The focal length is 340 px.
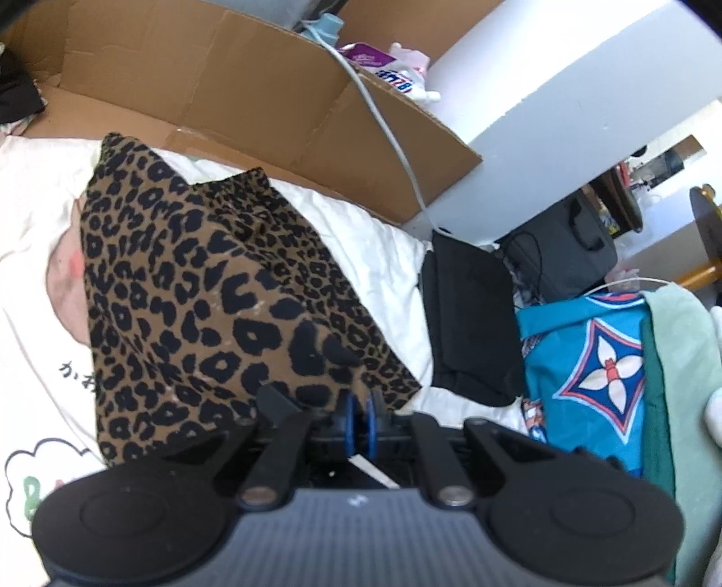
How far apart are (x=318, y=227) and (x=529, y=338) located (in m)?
0.482

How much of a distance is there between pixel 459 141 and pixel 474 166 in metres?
0.052

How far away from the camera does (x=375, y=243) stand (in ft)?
1.573

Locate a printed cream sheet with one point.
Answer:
(32,226)

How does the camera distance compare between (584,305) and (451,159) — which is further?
(584,305)

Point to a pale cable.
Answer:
(389, 134)

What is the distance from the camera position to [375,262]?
1.549ft

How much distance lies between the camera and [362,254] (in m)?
0.465

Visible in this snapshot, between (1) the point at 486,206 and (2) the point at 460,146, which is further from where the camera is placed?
(1) the point at 486,206

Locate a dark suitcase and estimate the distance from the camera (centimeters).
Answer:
(564, 258), 75.1 centimeters

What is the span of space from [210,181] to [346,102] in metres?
0.207

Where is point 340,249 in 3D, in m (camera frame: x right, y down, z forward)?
(-0.024, -0.087, 0.450)

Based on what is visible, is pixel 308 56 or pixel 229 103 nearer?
pixel 308 56

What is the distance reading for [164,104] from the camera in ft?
1.191

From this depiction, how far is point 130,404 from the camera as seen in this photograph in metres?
0.211

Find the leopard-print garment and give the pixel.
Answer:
(203, 294)

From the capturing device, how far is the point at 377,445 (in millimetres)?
93

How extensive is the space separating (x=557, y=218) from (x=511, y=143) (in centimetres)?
39.6

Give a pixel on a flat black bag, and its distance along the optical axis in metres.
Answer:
(469, 316), 0.501 metres

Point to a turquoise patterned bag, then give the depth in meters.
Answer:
(587, 361), 0.478 meters

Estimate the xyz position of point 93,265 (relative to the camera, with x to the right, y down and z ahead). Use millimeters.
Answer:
(-240, -41, 221)

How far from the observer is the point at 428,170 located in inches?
17.85

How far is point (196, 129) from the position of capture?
0.407 metres
